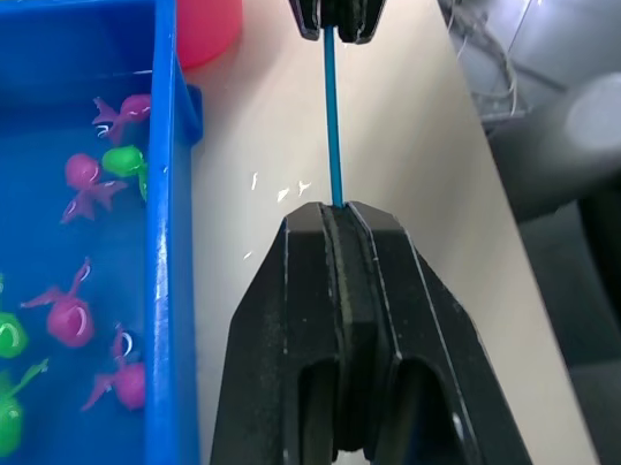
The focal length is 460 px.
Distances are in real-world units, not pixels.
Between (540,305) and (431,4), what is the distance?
0.248 m

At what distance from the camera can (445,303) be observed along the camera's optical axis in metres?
0.064

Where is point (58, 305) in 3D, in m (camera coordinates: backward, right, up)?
(-0.221, -0.122, -0.035)

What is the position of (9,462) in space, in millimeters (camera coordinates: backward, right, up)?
(-198, -130, -99)

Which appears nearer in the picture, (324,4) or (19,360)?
(324,4)

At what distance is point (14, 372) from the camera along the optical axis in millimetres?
213

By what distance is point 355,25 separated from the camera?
9.9 cm

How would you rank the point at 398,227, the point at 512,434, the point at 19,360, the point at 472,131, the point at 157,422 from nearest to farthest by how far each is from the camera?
the point at 512,434
the point at 398,227
the point at 157,422
the point at 19,360
the point at 472,131

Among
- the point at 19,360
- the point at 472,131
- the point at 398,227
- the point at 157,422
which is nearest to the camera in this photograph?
the point at 398,227

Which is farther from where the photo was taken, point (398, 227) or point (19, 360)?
point (19, 360)

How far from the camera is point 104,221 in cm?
24.8

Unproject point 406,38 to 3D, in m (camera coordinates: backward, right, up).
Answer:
(-0.335, 0.072, 0.147)

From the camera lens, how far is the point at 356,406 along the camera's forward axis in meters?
0.064

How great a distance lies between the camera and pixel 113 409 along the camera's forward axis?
204 millimetres

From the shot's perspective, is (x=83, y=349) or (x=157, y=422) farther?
(x=83, y=349)

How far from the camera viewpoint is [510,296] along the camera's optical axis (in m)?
0.249

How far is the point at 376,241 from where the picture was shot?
71 millimetres

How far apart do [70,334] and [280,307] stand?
19.0 cm

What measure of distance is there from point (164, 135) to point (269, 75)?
0.141 meters

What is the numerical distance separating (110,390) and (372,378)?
184 millimetres

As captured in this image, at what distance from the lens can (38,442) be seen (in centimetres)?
20.1

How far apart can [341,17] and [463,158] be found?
0.209 m

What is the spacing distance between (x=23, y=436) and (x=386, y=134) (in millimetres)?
254
